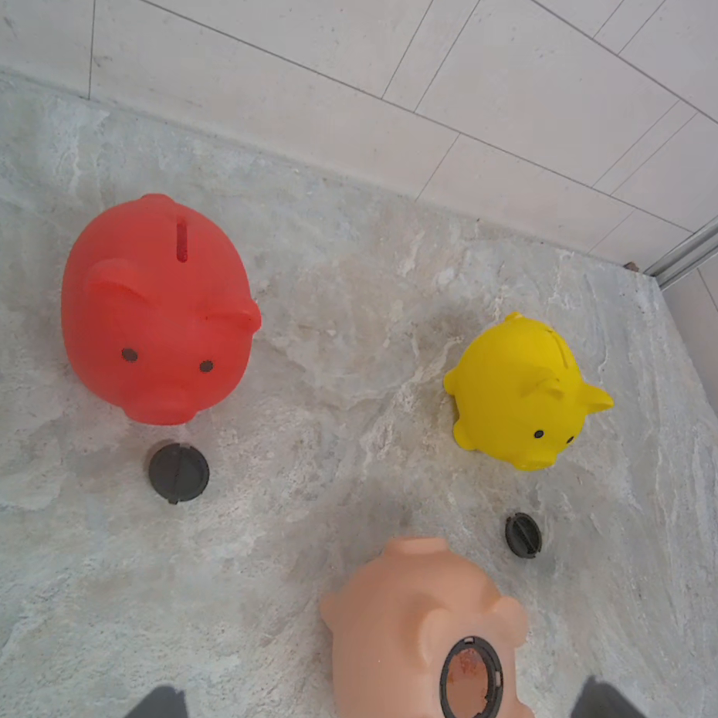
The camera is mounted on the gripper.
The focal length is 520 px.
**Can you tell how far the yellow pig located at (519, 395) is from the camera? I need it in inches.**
15.4 inches

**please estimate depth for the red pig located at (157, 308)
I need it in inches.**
10.2 inches

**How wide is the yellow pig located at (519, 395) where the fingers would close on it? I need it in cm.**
11.5 centimetres

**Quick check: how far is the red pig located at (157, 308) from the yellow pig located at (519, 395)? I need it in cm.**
25.6 centimetres

